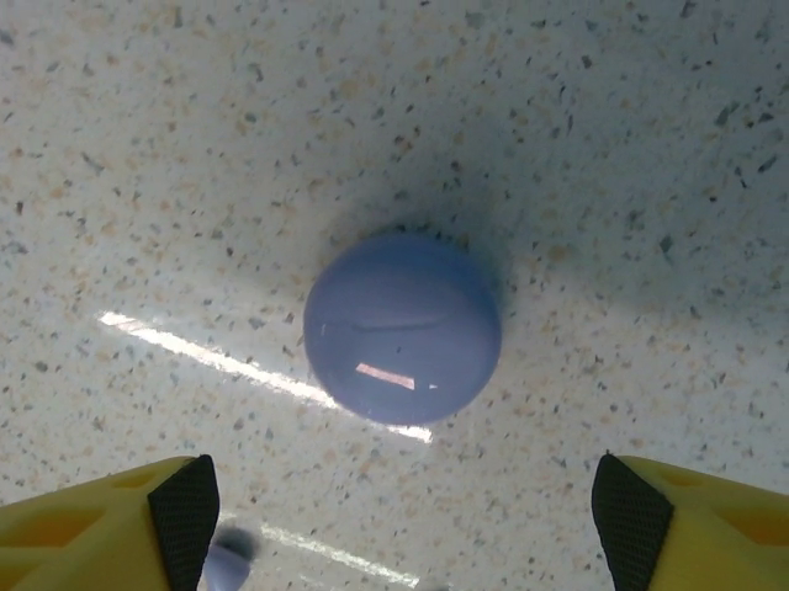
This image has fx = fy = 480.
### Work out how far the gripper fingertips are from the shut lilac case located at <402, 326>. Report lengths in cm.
3.5 cm.

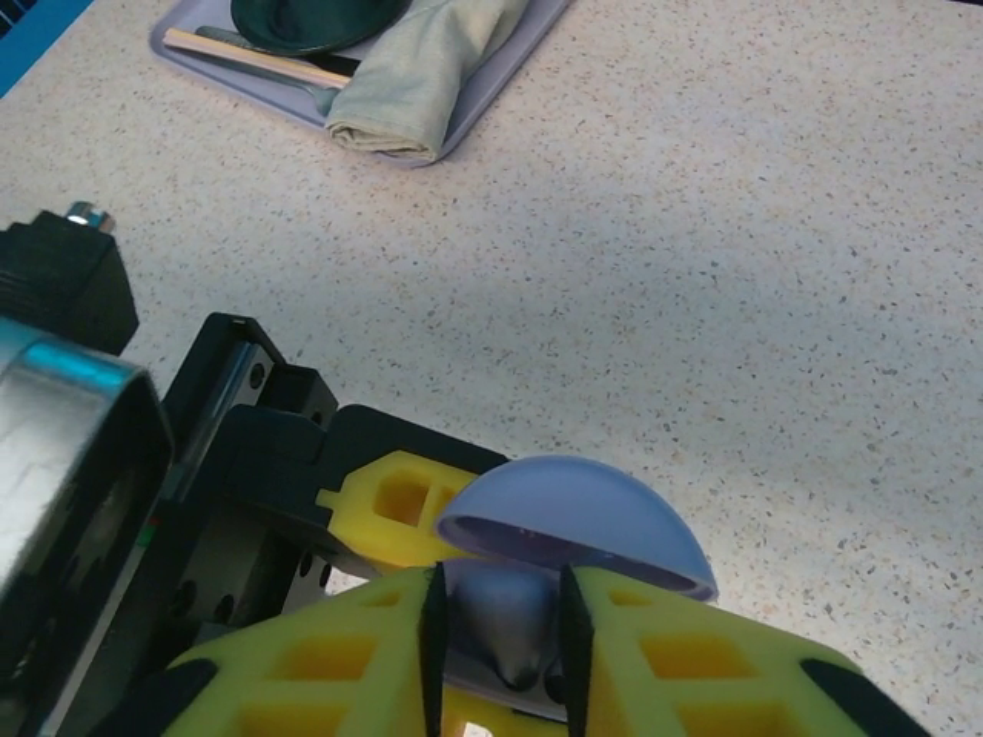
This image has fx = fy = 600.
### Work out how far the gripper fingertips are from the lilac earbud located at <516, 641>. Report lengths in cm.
0.8 cm.

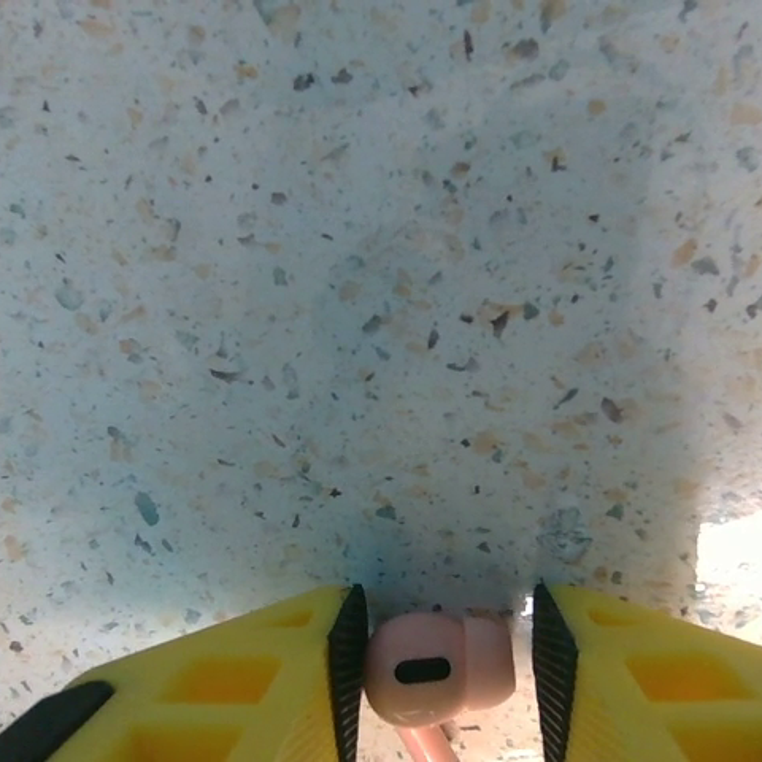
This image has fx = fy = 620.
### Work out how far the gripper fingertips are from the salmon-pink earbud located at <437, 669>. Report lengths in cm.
1.2 cm.

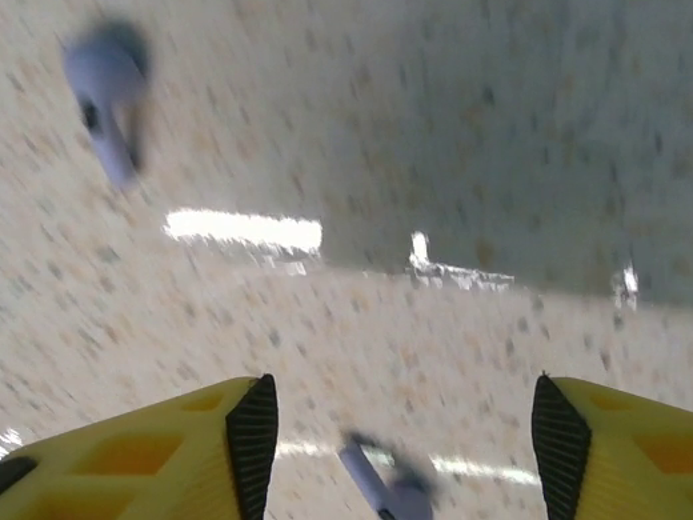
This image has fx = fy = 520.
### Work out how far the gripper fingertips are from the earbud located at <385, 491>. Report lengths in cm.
5.8 cm.

